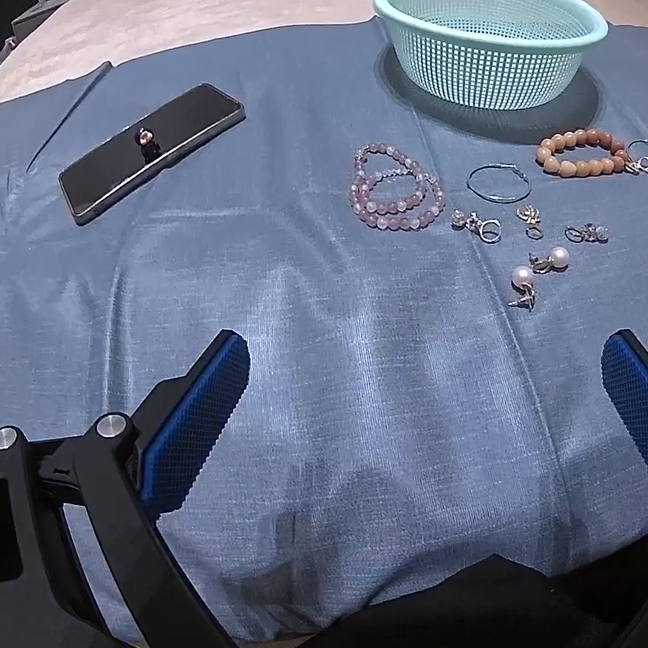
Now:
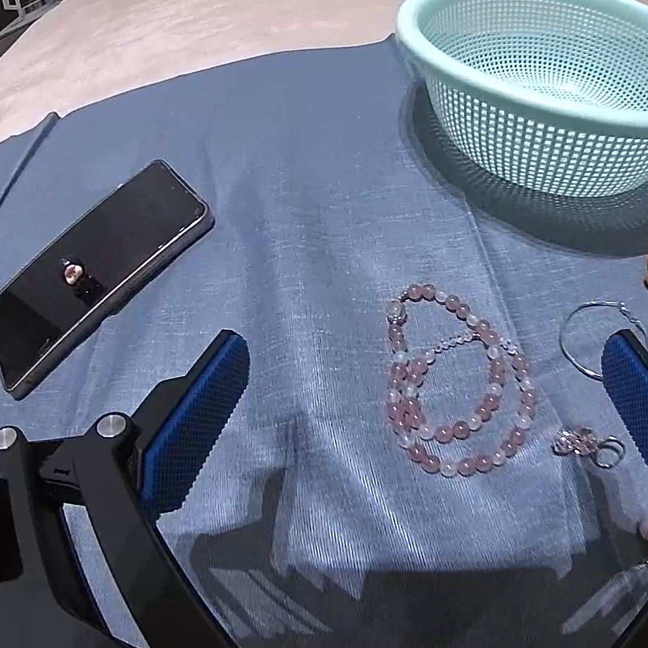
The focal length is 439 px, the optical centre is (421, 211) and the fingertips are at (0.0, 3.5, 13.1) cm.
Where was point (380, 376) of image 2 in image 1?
[347, 180]
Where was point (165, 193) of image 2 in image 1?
[211, 99]
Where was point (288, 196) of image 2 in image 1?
[296, 102]
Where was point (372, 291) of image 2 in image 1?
[346, 146]
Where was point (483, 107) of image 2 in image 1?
[426, 41]
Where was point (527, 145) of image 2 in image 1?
[455, 66]
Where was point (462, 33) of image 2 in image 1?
[424, 10]
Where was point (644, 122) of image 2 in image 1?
[537, 44]
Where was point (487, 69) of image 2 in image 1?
[433, 22]
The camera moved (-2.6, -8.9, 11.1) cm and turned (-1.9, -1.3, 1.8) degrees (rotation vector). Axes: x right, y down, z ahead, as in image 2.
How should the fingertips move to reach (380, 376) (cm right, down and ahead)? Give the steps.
In image 1: (347, 180)
Lens distortion: small
Without the rotation = (347, 180) rotated by (1.9, 1.3, -1.8) degrees = (356, 168)
Shift in y = 168 - 376 = -208 px
Pixels from centre = 168 - 211 = -43 px
Depth = (focal length * move down - pixels from centre * move ahead) / shift = (439 * (-8.9) - (-43) * 11.1) / (-208) = (-3907.1 - (-477.3)) / (-208) = -3429.8 / (-208) = 16.5 cm
Right of the camera ~ -1.6 cm
Down from the camera ~ 6.6 cm
Offset = (right, down, depth) - fingertips = (-1.6, 6.6, 16.5) - (0.0, 3.5, 13.1) = (-1.6, 3.1, 3.4) cm
Between the fingers? no
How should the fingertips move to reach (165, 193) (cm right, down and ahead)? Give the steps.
In image 1: (211, 99)
Lens distortion: too large to triangulate
Depth by eye ~ 22.1 cm
Right of the camera ~ -14.7 cm
Down from the camera ~ -1.0 cm
Offset = (right, down, depth) - fingertips = (-14.7, -1.0, 22.1) - (0.0, 3.5, 13.1) = (-14.7, -4.5, 9.0) cm
Between the fingers? no
